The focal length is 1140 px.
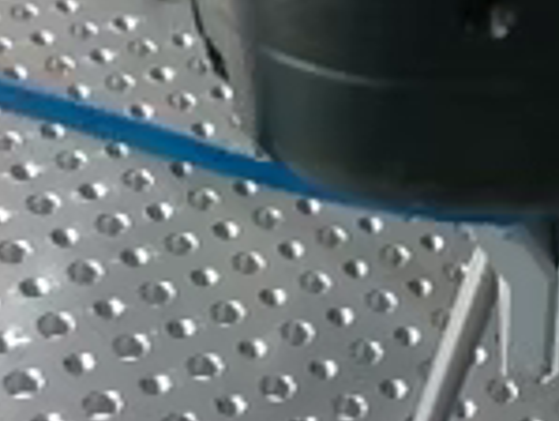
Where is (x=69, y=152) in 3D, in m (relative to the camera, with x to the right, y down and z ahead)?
(-0.062, -0.017, 0.360)

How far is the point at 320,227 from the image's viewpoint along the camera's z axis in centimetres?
35.0

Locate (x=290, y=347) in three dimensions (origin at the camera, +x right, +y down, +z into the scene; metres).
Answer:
(0.003, 0.038, 0.317)

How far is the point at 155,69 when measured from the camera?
0.39m

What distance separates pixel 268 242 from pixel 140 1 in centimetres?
11.9

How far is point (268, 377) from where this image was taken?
12.17 inches

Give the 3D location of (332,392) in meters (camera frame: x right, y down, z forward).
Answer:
(0.014, 0.049, 0.307)

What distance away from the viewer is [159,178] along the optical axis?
1.167 feet

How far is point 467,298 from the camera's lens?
232 mm

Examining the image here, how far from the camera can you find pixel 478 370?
31.8 cm

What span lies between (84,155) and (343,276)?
87 millimetres

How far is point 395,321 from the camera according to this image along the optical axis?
327 mm

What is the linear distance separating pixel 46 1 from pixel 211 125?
7.8 centimetres

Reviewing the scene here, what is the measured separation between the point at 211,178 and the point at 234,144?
1.8 centimetres

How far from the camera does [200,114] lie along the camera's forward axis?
379 mm

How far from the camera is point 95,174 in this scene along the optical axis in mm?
354
